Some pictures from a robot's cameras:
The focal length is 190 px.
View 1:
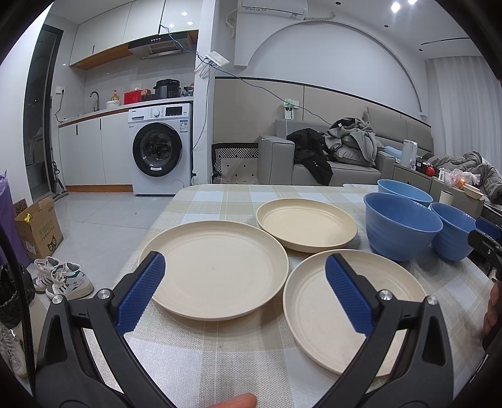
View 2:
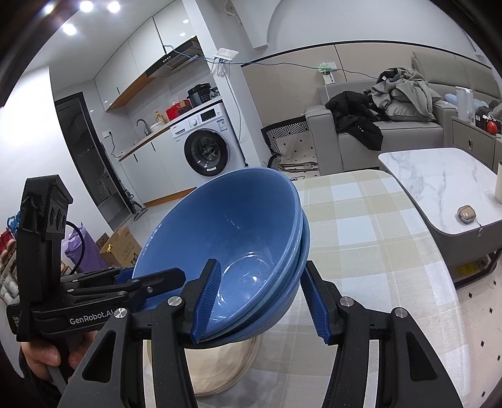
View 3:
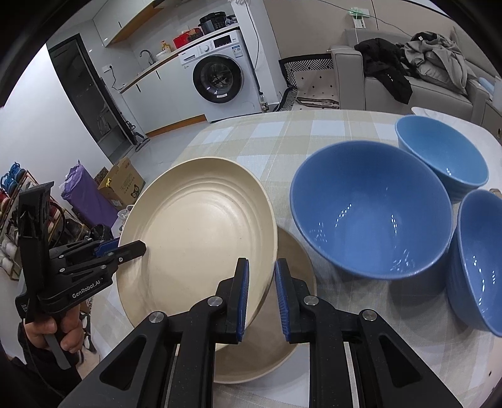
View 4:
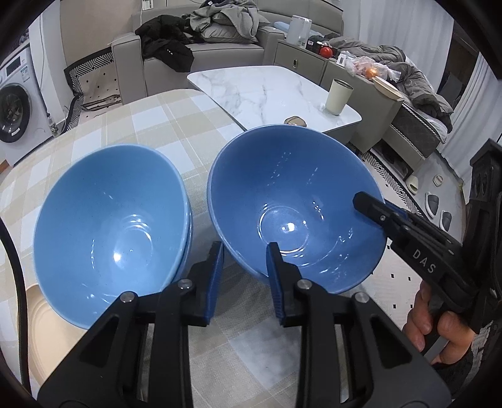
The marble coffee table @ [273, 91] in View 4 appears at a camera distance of 3 feet.
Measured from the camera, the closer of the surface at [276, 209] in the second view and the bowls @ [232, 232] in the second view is the surface at [276, 209] in the second view.
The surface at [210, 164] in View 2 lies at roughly 7 feet from the camera.
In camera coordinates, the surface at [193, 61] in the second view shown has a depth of 6 feet.
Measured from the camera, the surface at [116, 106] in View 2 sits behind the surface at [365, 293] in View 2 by 6 feet.
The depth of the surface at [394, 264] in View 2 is 1 foot.
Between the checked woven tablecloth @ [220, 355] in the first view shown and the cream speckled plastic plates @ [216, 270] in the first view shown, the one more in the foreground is the checked woven tablecloth.
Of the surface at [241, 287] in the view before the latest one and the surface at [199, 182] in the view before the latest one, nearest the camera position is the surface at [241, 287] in the view before the latest one.
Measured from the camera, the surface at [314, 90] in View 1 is 7 feet away.
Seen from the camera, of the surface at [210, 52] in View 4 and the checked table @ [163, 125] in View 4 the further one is the surface at [210, 52] in View 4.
